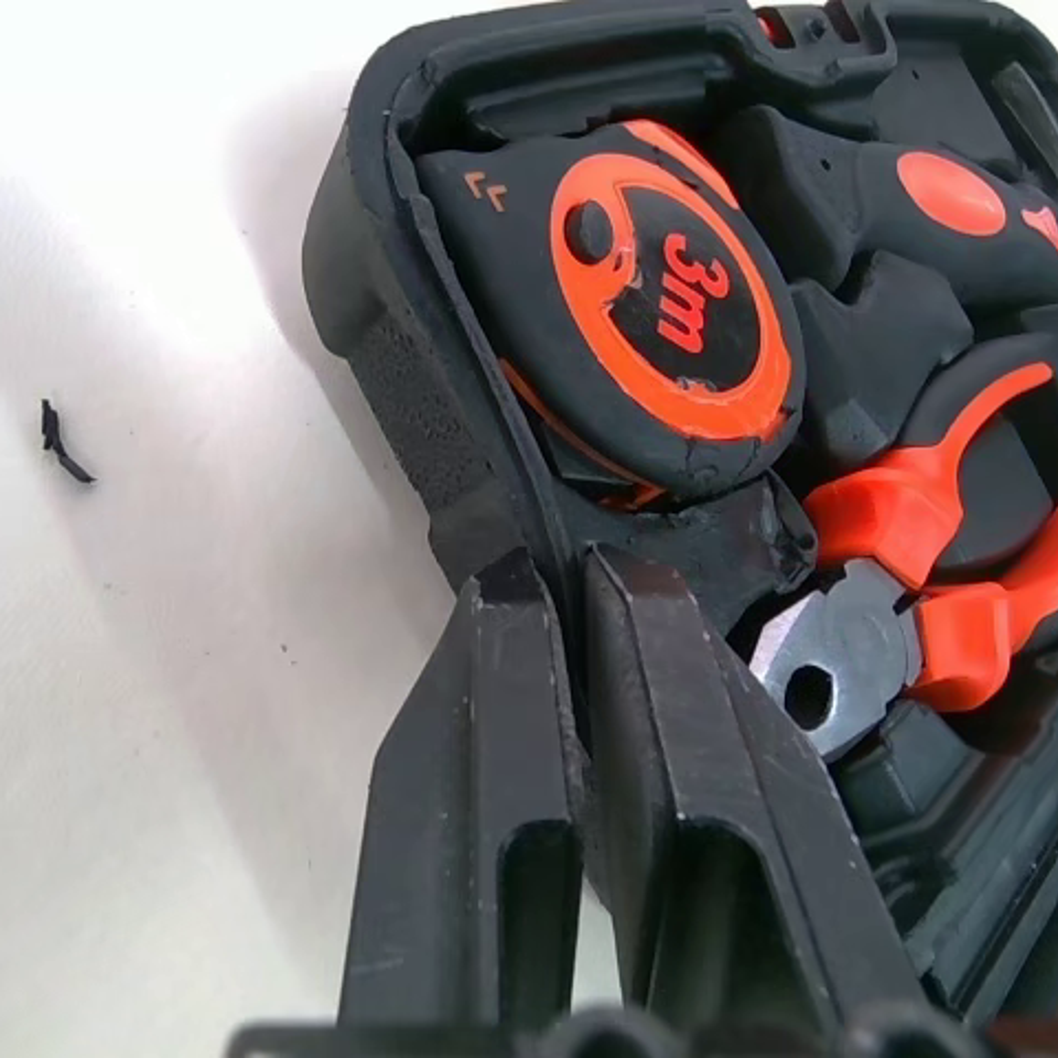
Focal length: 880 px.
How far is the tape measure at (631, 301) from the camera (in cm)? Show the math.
Actual size ≈ 5.3 cm
Opposite edges: (549, 136), (724, 487)
Size in the image = sqrt((724 - 549)^2 + (487 - 136)^2) = 392 px
Depth = focal length * actual size / size in the image = 880 * 5.3 / 392 = 11.9 cm
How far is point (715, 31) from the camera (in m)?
0.143
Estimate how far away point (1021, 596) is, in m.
0.149
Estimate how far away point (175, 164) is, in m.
0.129
